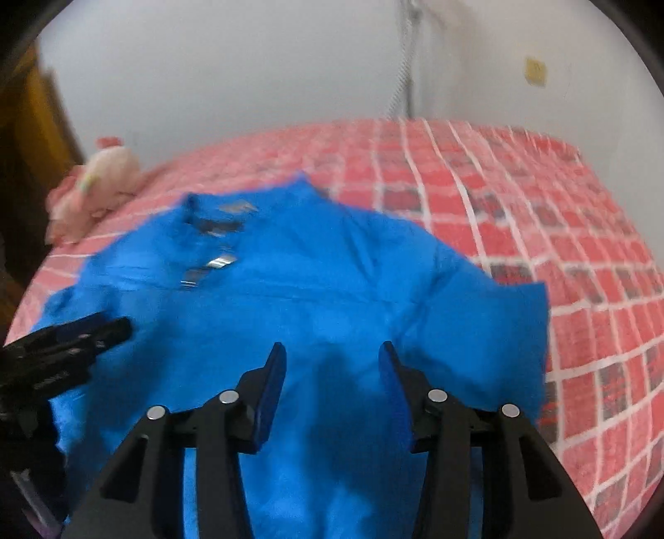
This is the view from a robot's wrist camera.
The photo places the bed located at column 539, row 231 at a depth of 186 mm.
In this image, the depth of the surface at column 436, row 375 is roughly 114 mm.
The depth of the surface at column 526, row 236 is 186 mm.
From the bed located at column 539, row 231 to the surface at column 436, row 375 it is 194 mm.
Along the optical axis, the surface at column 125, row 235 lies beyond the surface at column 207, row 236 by 35 mm.
